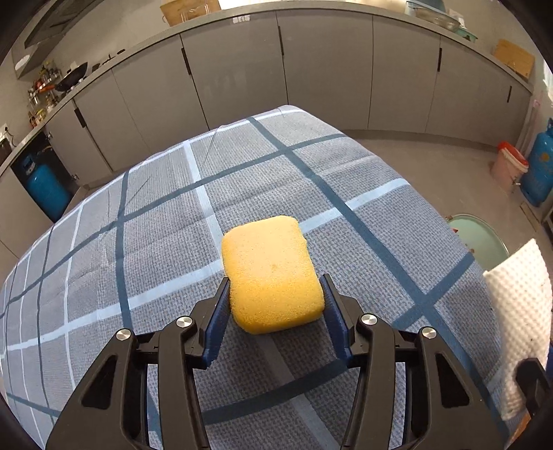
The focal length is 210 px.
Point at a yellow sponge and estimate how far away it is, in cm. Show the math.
Pixel: (272, 274)
Opposite edges: (230, 286), (313, 264)
Size in pixels = √((313 − 230)² + (286 − 264)²) = 86 px
Real size ≈ 4.7 cm
Depth = focal length × real size ÷ size in pixels = 210 × 4.7 ÷ 86 = 11.5 cm
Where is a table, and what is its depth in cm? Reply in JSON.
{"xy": [146, 250], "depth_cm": 17.3}
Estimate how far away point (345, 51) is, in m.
0.664
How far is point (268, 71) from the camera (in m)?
0.768
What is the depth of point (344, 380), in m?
0.099
